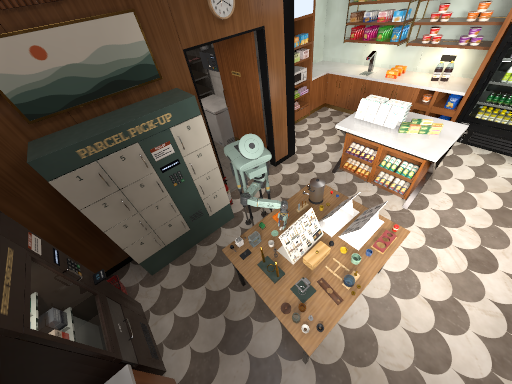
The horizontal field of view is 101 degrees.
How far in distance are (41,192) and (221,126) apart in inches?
120.60

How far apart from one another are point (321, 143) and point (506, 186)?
2766mm

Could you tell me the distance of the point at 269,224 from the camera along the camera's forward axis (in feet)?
6.946

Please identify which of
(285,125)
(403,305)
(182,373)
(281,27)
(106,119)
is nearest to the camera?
(106,119)

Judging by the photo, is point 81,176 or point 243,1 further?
point 243,1

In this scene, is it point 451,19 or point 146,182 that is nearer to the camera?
point 146,182

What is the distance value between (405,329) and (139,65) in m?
3.518

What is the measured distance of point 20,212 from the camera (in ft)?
6.328

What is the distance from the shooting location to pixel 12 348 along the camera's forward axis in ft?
3.094

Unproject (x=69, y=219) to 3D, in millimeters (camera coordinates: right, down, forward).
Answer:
(-1954, 288, 2214)

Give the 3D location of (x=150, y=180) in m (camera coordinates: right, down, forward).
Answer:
(-1.050, -0.114, 2.103)

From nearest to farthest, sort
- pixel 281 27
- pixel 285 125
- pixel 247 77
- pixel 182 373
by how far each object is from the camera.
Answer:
pixel 182 373 < pixel 281 27 < pixel 247 77 < pixel 285 125

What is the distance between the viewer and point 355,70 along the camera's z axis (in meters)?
4.721

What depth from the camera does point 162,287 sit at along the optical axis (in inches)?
103.77

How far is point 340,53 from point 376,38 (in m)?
1.186

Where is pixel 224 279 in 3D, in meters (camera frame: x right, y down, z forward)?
(-0.388, 1.078, 2.603)

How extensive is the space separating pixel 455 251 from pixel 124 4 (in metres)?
4.129

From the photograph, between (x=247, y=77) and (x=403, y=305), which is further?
(x=247, y=77)

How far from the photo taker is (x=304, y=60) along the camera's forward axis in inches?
170.53

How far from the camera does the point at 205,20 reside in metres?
2.130

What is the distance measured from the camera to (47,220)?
2.093 metres

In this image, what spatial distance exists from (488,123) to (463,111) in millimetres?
388

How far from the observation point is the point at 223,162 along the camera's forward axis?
4364 mm
